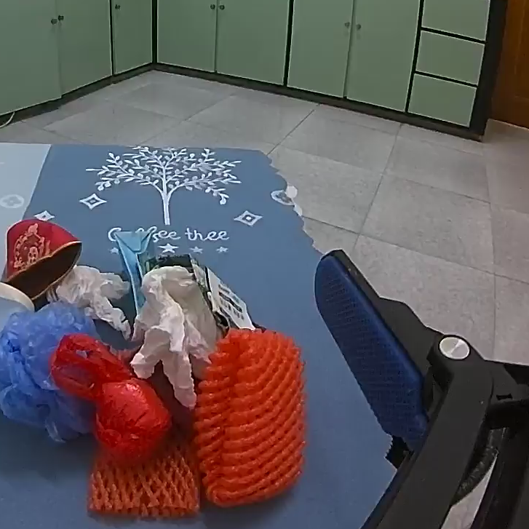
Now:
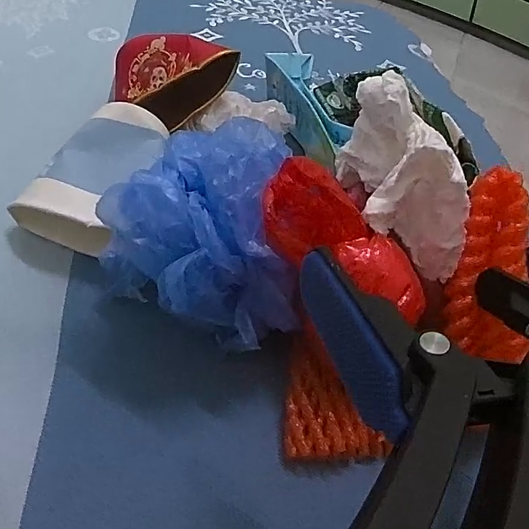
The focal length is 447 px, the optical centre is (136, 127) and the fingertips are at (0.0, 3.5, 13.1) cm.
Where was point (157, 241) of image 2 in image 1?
out of view
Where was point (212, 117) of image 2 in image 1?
[64, 288]
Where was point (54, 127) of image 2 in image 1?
out of view
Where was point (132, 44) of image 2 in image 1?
[17, 227]
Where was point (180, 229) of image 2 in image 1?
[4, 372]
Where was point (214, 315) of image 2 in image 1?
[33, 420]
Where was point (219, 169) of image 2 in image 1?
[26, 340]
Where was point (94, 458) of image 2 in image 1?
out of view
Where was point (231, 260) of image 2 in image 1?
[34, 391]
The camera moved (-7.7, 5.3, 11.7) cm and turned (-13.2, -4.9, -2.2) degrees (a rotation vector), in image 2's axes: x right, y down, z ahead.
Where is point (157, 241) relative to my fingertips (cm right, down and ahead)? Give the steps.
Same point in image 1: out of view, so can't triangulate
Estimated depth ≈ 15.1 cm
Right of the camera = (x − centre x) × depth ÷ focal length = (157 − 136) × 15.1 ÷ 447 = 0.7 cm
Down from the camera = (y − centre y) × depth ÷ focal length = (241 − 127) × 15.1 ÷ 447 = 3.9 cm
From the fingertips = (right, down, depth) − fingertips = (0.7, 3.9, 15.1) − (0.0, 3.5, 13.1) = (0.7, 0.4, 2.0) cm
Would closing now pinch that exact spot? no
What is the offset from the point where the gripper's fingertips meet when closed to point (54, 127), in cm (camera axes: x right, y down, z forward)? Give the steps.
Same point in image 1: out of view, so can't triangulate
Estimated depth ≈ 31.6 cm
Right of the camera = (x − centre x) × depth ÷ focal length = (54 − 136) × 31.6 ÷ 447 = -5.8 cm
Down from the camera = (y − centre y) × depth ÷ focal length = (127 − 127) × 31.6 ÷ 447 = 0.0 cm
From the fingertips = (right, down, depth) − fingertips = (-5.8, 0.0, 31.6) − (0.0, 3.5, 13.1) = (-5.8, -3.5, 18.5) cm
Would closing now pinch that exact spot? no
